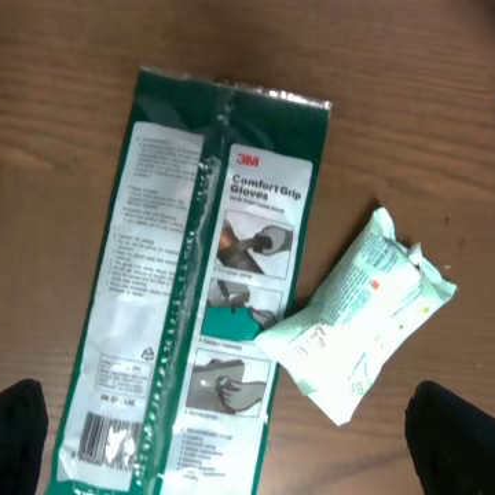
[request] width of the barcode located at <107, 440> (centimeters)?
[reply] 3.4 centimeters or so.
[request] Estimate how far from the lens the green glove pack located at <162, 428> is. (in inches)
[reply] It's 11.1 inches away.
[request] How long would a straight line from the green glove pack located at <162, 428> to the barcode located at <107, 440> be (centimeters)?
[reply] 3.5 centimeters
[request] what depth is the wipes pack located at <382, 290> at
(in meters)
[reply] It's about 0.286 meters away.
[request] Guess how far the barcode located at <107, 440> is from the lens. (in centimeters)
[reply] Around 27.8 centimeters.
